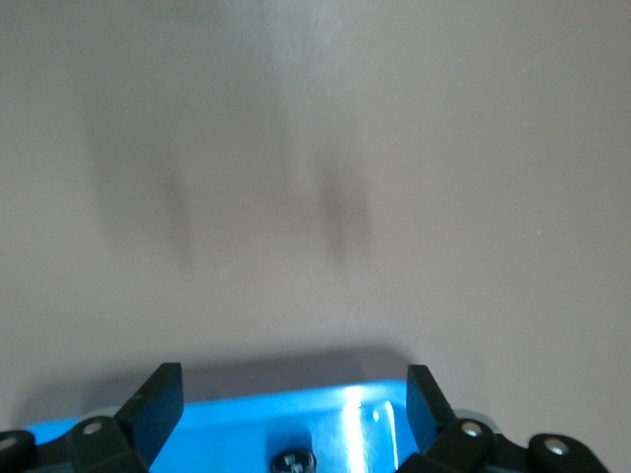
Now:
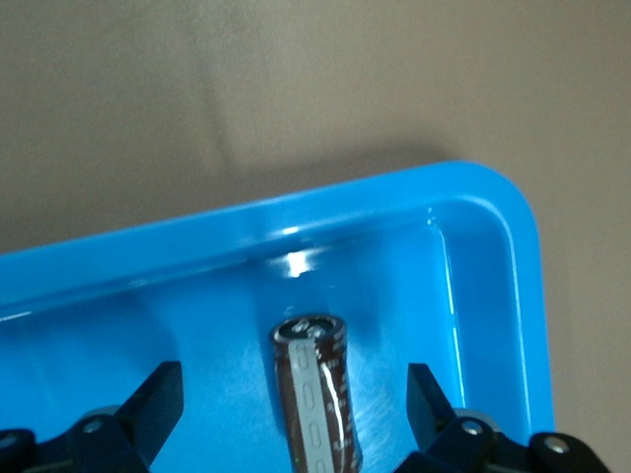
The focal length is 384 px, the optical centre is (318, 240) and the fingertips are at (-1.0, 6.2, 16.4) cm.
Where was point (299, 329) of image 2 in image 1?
[288, 462]
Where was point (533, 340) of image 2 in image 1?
out of view
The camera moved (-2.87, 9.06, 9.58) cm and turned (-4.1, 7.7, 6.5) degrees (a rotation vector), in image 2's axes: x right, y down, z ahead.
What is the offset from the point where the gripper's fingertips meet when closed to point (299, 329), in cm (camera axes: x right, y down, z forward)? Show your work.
Match in image 1: (288, 462)
Lens distortion: small
Corrected for the turn = (288, 462) rotated by (4.1, -7.7, -6.5) degrees = (261, 435)
Disparity in y = 435 − 329 = 106 px
Pixels from centre = 435 − 240 = 195 px
Depth = (focal length × move down − pixels from centre × move ahead) / disparity = (384 × 9.06 − 195 × 9.58) / 106 = (3479.04 − 1868.1) / 106 = 1610.94 / 106 = 15.2 cm
Right of the camera = (x − centre x) × depth / focal length = (299 − 318) × 15.2 / 384 = -0.8 cm
Down from the camera = (y − centre y) × depth / focal length = (329 − 240) × 15.2 / 384 = 3.5 cm
Offset = (right, down, depth) − fingertips = (-0.8, 3.5, 15.2) − (-1.0, 6.2, 16.4) = (0.2, -2.7, -1.2) cm
Between the fingers? no
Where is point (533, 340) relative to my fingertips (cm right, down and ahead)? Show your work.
Match in image 1: out of view, so can't triangulate
Depth by eye ≈ 15.3 cm
Right of the camera = (x − centre x) × depth / focal length = (533 − 318) × 15.3 / 384 = 8.6 cm
Down from the camera = (y − centre y) × depth / focal length = (340 − 240) × 15.3 / 384 = 4.0 cm
Offset = (right, down, depth) − fingertips = (8.6, 4.0, 15.3) − (-1.0, 6.2, 16.4) = (9.6, -2.2, -1.1) cm
Between the fingers? no
